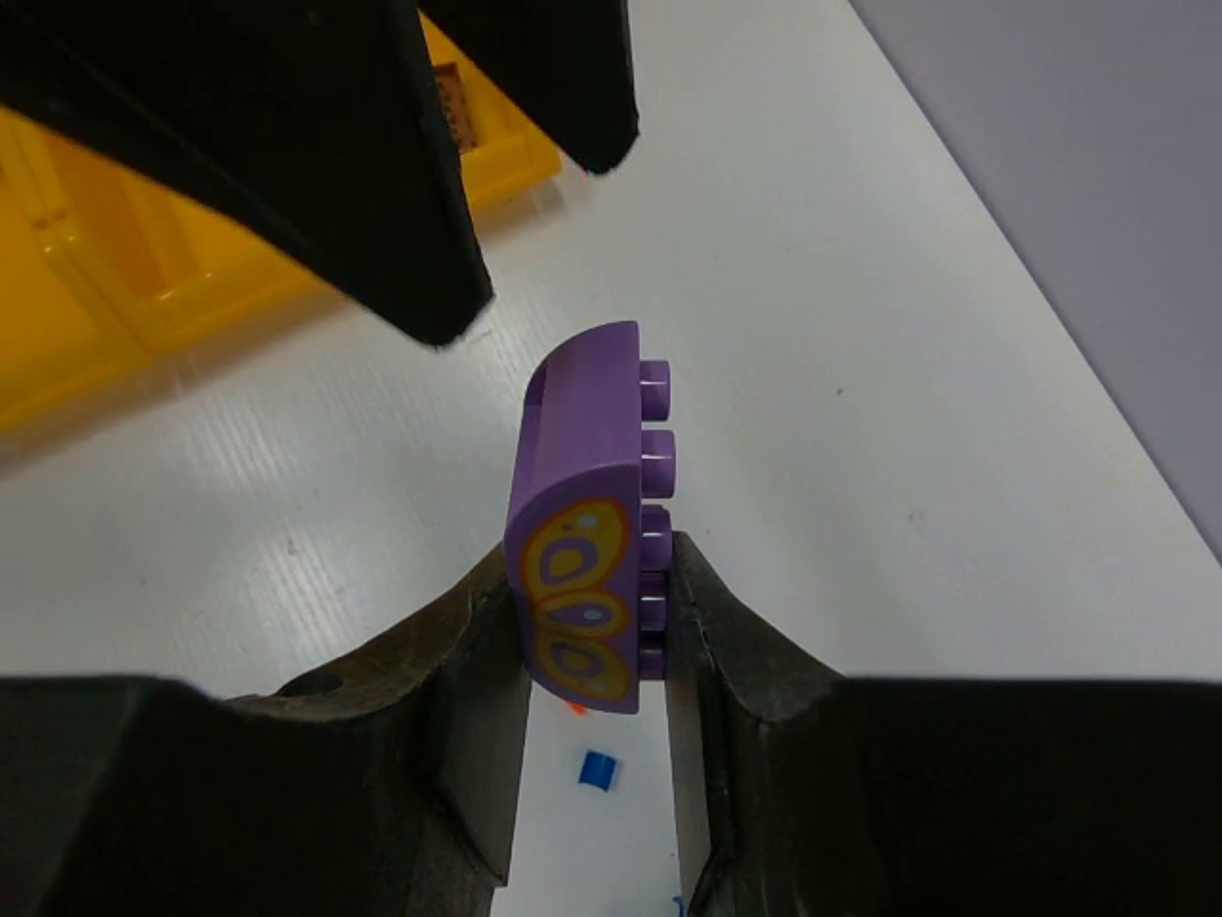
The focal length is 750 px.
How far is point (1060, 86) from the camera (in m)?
0.381
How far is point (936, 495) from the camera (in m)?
0.422
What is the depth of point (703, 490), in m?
0.416
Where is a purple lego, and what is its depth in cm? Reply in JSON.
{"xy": [587, 549], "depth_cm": 10.3}
